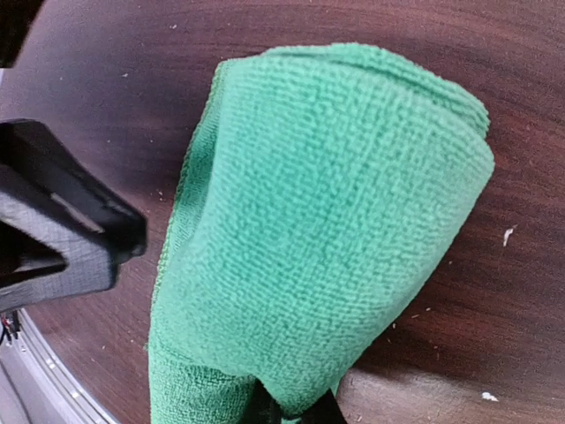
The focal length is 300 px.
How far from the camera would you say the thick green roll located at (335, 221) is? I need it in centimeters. Somewhere near 5.9 cm.
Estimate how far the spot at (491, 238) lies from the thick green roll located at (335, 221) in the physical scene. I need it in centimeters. 7.1 cm
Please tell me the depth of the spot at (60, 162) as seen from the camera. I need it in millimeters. Estimated at 88 mm.
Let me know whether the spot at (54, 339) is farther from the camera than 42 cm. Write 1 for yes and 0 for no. 0
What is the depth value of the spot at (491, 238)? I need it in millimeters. I'd estimate 90 mm.
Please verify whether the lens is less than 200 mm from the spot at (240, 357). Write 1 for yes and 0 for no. 1
